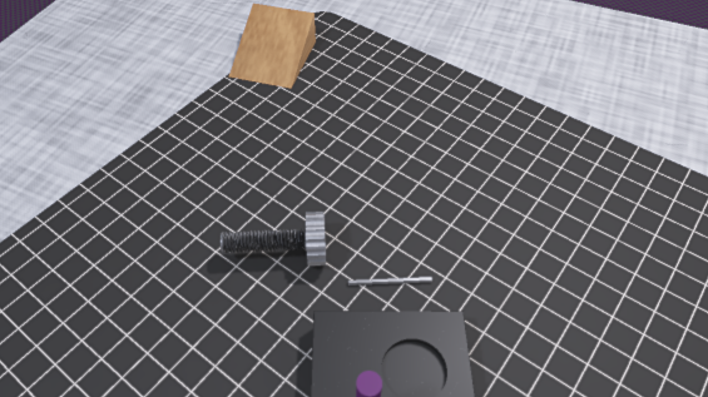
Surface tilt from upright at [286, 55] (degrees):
66
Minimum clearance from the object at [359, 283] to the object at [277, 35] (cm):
16
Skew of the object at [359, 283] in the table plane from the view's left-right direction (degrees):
3
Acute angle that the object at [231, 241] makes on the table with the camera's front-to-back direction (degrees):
86
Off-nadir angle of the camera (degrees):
39
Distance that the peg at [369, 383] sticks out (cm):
5
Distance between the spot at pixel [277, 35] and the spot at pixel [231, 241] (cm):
18
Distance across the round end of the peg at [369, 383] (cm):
1
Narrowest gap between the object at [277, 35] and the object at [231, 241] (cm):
13
